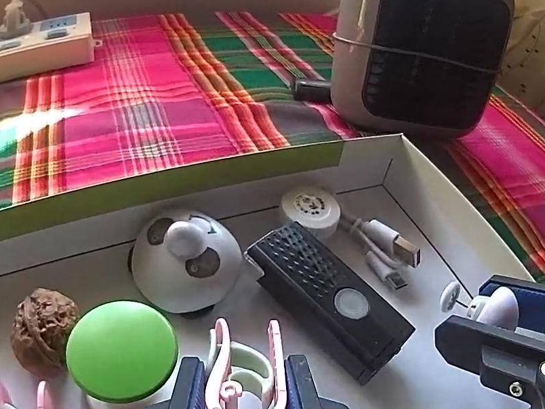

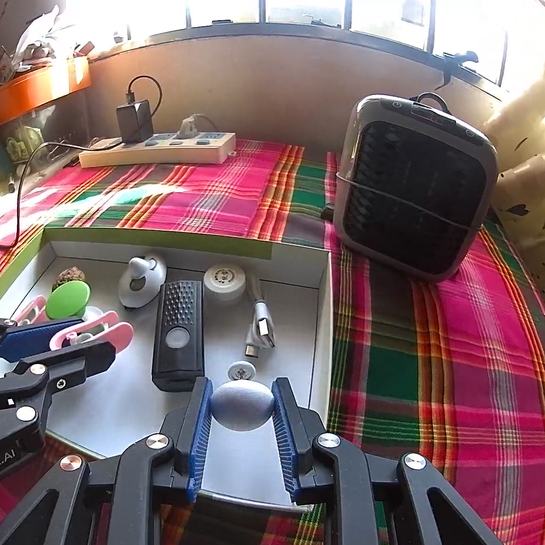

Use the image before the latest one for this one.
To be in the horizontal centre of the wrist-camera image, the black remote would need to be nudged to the left.
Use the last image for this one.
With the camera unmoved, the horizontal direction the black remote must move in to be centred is right.
